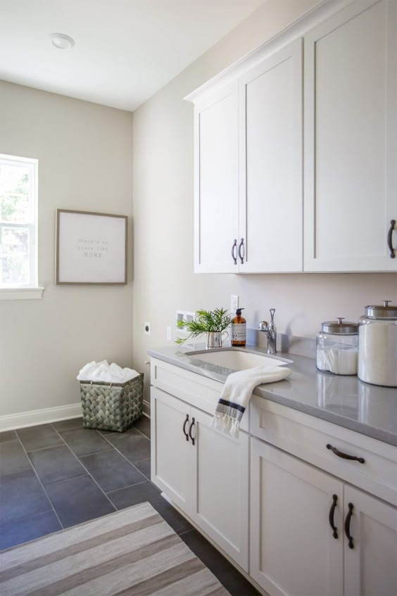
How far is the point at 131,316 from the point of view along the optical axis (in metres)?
3.89

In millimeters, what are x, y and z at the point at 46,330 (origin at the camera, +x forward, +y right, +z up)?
(3439, -1349, -287)

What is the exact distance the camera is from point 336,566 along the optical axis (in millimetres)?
1163

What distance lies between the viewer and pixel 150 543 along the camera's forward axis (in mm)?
1871

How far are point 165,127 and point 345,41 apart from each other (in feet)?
6.72

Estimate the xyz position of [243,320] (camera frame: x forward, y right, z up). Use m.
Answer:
(2.24, 0.26, -0.13)

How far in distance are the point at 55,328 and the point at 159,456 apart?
1775mm

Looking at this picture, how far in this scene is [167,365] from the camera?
2.08 metres

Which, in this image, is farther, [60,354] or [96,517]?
[60,354]

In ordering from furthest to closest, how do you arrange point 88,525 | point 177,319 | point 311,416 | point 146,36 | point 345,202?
point 177,319
point 146,36
point 88,525
point 345,202
point 311,416

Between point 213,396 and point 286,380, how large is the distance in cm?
35

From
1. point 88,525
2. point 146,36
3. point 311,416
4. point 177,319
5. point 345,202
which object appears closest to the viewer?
point 311,416

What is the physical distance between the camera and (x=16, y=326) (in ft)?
10.8

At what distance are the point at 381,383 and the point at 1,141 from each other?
330 centimetres

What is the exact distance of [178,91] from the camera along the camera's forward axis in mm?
3082

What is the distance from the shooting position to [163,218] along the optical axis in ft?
10.9

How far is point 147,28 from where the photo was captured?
2.51m

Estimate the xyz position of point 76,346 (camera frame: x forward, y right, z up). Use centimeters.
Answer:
(359, -113, -45)

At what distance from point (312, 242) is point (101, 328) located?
8.51 ft

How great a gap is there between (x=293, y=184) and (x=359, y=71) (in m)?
0.46

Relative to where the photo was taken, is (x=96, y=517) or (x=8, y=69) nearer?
(x=96, y=517)

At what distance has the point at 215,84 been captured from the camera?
2141 millimetres

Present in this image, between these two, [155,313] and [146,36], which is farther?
[155,313]
